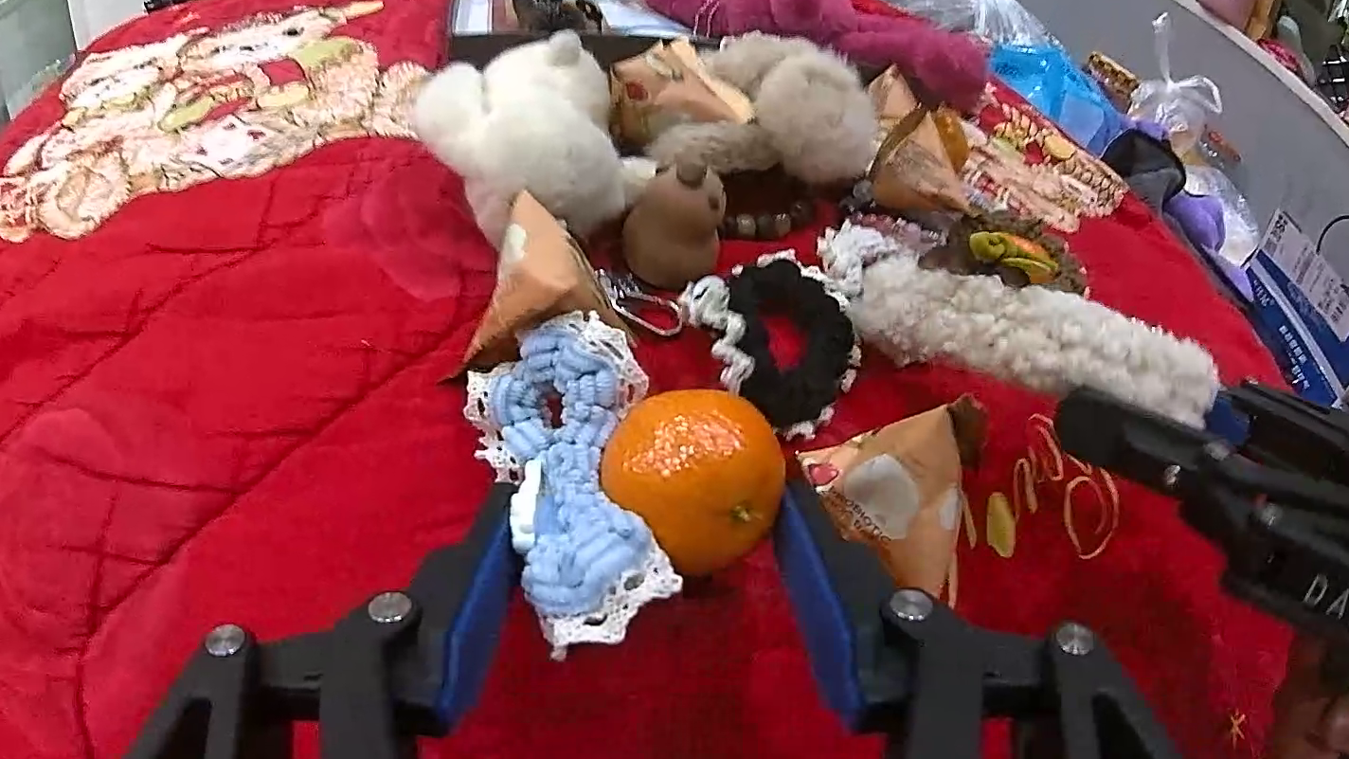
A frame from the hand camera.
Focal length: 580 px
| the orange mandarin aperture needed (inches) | 1.5 |
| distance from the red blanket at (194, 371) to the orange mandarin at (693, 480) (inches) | 6.2 |
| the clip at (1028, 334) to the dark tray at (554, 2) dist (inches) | 10.6 |
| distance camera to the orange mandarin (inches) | 4.2 |
